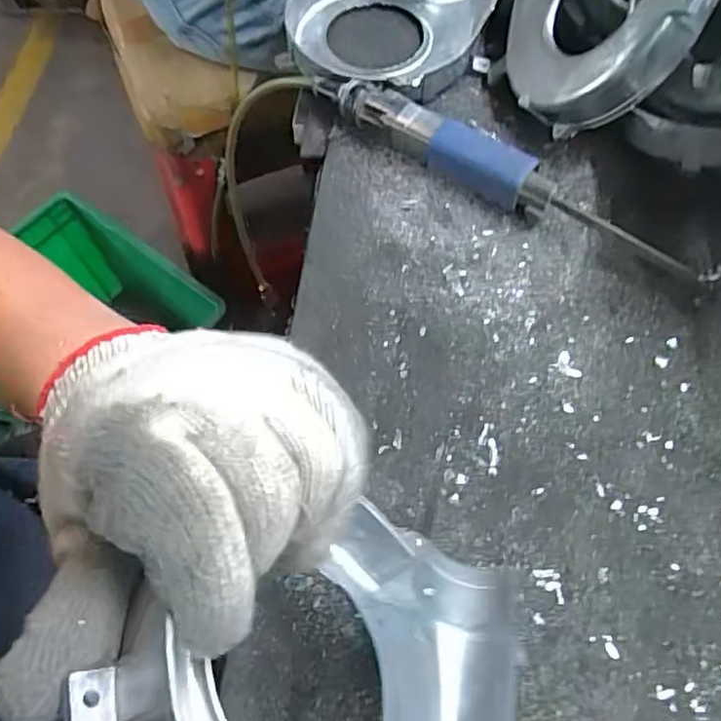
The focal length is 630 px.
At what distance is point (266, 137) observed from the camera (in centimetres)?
88.5

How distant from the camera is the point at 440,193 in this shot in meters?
0.448

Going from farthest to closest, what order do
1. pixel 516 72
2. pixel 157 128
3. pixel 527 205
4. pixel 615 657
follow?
pixel 157 128
pixel 516 72
pixel 527 205
pixel 615 657

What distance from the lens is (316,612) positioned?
330mm

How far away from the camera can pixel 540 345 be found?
392 mm

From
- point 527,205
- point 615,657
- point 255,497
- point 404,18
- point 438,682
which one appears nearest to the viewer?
point 255,497

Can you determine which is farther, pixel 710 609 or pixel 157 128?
pixel 157 128

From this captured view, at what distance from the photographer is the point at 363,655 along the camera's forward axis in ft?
1.052

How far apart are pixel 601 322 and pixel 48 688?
0.346 m

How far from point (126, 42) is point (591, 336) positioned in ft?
2.611

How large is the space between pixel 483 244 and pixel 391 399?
0.129 meters

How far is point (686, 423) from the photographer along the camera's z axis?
0.363m

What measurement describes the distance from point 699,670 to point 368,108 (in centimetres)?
39.8

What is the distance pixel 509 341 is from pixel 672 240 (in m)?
0.142

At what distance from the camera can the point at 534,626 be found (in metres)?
0.322

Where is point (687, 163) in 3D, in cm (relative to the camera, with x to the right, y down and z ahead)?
(20.5, -12.4, 40.1)

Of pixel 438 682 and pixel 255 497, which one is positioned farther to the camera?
pixel 438 682

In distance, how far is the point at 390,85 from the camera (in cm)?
46.4

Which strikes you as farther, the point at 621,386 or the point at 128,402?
the point at 621,386

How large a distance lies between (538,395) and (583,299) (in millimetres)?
73

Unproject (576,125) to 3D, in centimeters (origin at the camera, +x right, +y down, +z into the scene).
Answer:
(14.8, -16.1, 44.0)

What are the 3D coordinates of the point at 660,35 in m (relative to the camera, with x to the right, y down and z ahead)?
(0.175, -0.190, 0.376)

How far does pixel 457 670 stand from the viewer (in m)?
0.281
